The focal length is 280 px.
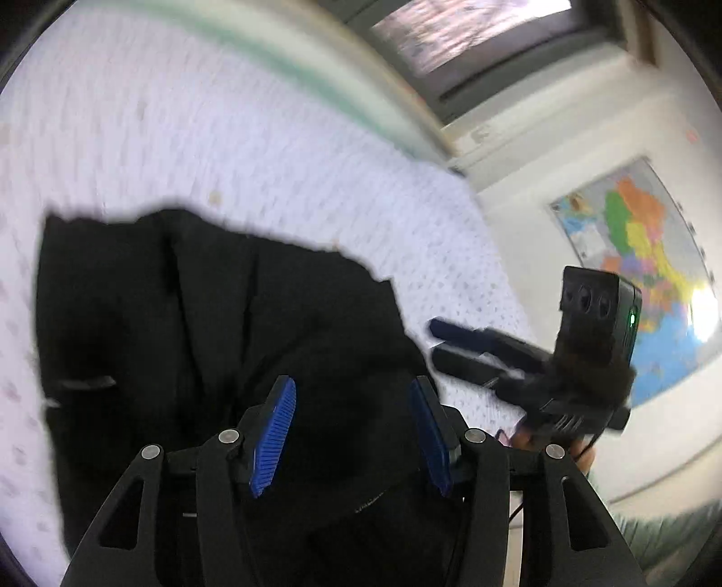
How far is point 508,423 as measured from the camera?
649 mm

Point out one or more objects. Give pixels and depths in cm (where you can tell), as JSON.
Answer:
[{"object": "window", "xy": [473, 32]}, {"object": "black garment", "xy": [216, 325]}, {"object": "white sheet", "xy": [225, 135], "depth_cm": 32.7}, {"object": "coloured map", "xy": [641, 270]}]

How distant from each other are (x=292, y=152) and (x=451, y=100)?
789 millimetres

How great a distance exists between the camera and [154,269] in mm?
190

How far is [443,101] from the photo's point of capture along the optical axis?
80.8 cm

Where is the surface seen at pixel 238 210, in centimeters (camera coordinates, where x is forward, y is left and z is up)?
(31.7, 15.2, 12.6)

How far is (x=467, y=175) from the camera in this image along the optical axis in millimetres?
950

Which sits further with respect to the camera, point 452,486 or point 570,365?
point 570,365

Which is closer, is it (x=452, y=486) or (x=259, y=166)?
(x=452, y=486)

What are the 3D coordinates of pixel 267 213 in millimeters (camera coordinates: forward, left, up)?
(356, 124, 132)

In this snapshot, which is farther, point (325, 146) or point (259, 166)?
point (325, 146)

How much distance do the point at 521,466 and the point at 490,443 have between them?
1.3 centimetres

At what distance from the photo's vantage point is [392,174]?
2.345 ft

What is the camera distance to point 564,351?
151 mm

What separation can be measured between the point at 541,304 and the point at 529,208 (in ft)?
1.290

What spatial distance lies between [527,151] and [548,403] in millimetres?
1071

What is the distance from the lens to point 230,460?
6.4 centimetres

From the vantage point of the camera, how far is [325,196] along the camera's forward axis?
1.552 ft
